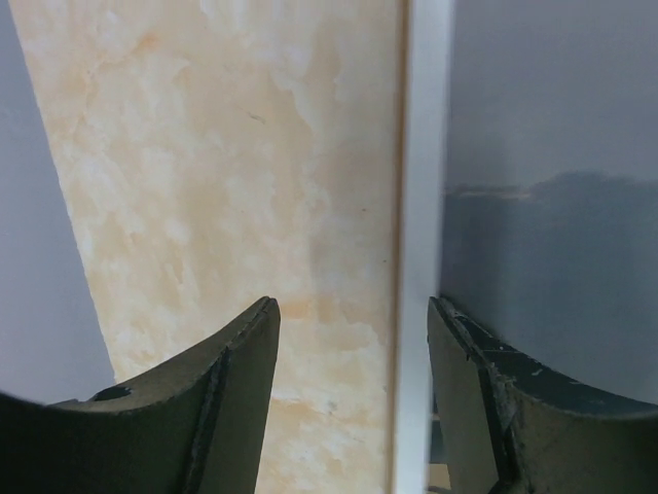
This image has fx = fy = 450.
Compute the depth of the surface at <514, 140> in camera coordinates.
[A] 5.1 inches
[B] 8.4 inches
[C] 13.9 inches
[A]
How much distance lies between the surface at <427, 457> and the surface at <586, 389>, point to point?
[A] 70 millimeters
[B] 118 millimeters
[B]
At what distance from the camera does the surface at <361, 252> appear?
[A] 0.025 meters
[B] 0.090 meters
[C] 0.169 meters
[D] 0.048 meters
[C]
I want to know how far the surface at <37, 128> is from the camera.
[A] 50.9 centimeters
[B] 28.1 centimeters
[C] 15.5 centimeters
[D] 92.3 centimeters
[B]
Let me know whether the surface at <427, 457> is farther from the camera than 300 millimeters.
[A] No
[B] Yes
[A]
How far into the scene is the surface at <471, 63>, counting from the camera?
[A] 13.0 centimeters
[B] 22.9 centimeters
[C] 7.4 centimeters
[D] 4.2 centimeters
[A]
